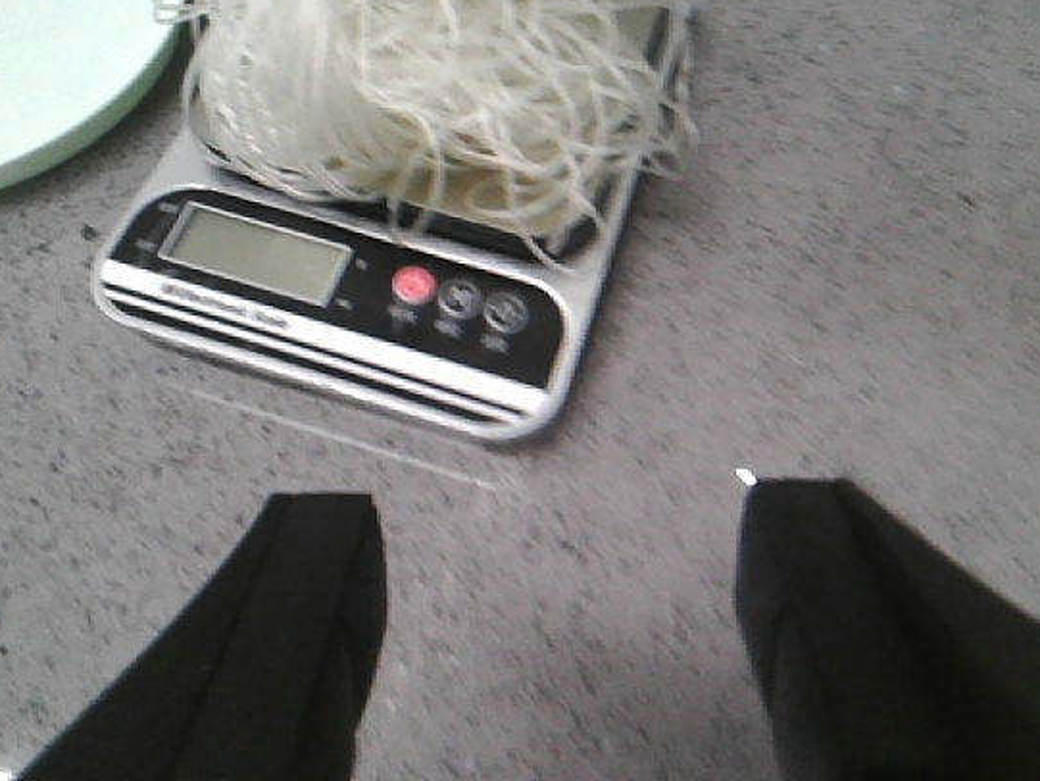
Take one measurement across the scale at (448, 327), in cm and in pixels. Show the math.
Actual size ≈ 14.9 cm
Edge pixels: (146, 182), (592, 315)
Apparent size = √((592 − 146)² + (315 − 182)²) = 465 px
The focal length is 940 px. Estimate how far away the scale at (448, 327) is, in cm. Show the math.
Distance from the camera = focal length × actual size ÷ apparent size = 940 × 14.9 ÷ 465 = 30.1 cm
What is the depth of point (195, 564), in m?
0.263
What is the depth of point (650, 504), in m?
0.274
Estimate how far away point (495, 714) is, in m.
0.244
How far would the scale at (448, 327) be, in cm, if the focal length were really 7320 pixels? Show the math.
Distance from the camera = focal length × actual size ÷ apparent size = 7320 × 14.9 ÷ 465 = 234.6 cm
